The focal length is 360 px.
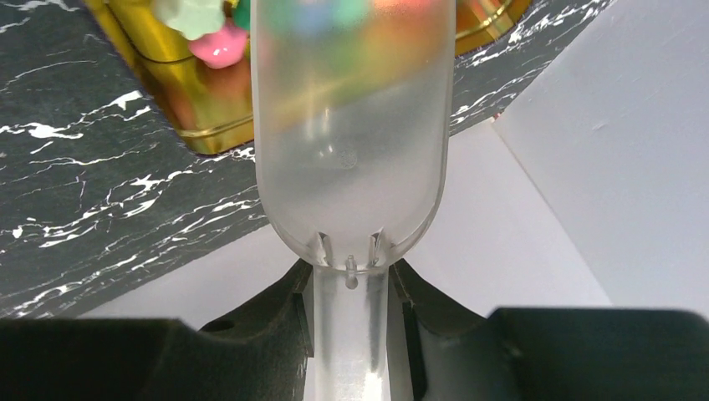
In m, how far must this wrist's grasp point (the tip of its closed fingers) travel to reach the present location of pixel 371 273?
0.037

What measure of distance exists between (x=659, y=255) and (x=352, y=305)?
1.809ft

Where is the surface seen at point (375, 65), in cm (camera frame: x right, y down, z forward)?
(0.6, -3.9, 10.1)

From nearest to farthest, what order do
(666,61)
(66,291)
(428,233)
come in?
(66,291) → (666,61) → (428,233)

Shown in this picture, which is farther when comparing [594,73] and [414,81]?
[594,73]

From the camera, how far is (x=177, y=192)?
0.279m

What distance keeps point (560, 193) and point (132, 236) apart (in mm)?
597

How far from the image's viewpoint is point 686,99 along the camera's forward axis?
379 millimetres

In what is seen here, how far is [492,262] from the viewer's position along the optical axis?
575 mm

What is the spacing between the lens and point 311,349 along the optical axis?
109 millimetres

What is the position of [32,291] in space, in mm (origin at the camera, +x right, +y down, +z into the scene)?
(-275, 74, 305)

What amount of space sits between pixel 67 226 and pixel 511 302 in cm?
56.1

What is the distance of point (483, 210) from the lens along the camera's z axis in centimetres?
59.9

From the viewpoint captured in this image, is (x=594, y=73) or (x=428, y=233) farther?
(x=428, y=233)

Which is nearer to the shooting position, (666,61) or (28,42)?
(28,42)

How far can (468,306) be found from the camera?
55.0 centimetres

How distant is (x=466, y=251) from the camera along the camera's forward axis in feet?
1.880

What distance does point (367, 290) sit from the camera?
11.3 cm

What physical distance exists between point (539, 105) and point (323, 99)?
54.4 cm

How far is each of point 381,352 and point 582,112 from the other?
0.509m

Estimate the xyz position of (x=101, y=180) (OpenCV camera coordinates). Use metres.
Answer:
(-0.152, -0.014, 0.216)

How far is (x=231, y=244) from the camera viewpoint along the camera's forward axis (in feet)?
1.660

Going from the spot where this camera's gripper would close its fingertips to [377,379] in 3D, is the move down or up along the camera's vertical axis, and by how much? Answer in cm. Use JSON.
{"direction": "down", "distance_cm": 3.8}

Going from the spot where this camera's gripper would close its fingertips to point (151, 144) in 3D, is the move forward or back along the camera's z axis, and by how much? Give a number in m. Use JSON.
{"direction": "forward", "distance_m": 0.060}

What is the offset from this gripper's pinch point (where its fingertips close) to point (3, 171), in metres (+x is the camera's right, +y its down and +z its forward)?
(-0.165, -0.035, 0.022)

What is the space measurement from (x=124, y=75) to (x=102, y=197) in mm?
111

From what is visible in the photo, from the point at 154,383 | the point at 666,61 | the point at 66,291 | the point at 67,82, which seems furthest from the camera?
the point at 666,61
